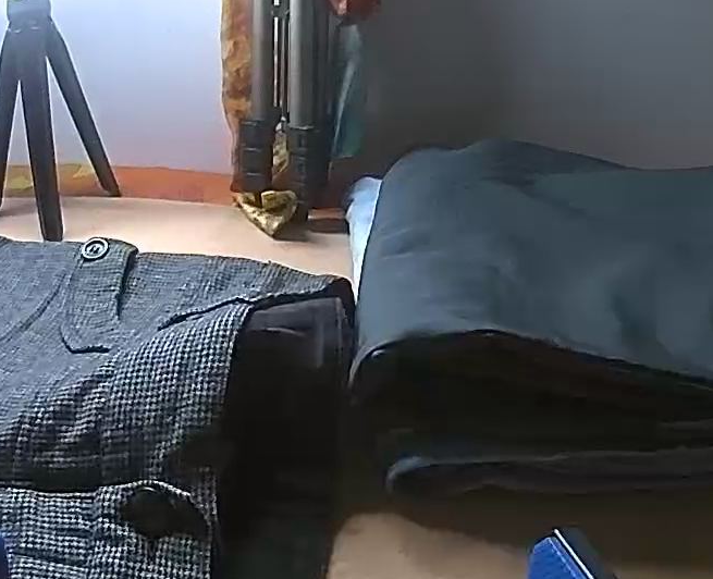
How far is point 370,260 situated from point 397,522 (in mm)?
149

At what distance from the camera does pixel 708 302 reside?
31.3 centimetres

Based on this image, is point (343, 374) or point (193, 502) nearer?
point (193, 502)

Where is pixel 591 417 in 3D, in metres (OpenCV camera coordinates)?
(0.107, 0.056, 0.289)

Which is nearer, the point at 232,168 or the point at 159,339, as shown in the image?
the point at 159,339

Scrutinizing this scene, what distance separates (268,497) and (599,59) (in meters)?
0.43

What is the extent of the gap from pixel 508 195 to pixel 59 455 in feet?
0.98

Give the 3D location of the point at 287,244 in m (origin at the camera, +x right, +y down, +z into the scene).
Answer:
(-0.048, -0.032, 0.475)

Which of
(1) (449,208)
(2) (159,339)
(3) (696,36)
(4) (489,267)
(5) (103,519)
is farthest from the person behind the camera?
(3) (696,36)

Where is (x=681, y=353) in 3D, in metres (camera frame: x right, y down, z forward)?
(0.152, 0.027, 0.287)

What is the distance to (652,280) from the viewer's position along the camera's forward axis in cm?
33.4

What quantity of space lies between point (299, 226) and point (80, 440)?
0.27m

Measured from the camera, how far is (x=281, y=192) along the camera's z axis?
49.6cm

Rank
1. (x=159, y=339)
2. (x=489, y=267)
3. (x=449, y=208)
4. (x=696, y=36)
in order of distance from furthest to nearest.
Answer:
(x=696, y=36) > (x=449, y=208) > (x=489, y=267) > (x=159, y=339)

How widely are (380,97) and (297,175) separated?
108mm

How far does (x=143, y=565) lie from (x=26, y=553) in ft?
0.15

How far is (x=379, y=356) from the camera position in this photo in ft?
0.96

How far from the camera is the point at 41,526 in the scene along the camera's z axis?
0.23 m

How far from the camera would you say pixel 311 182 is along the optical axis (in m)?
0.49

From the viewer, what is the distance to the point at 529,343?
0.932ft

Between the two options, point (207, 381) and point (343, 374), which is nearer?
point (207, 381)

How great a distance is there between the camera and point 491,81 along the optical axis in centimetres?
52.6

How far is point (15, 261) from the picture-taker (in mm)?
361
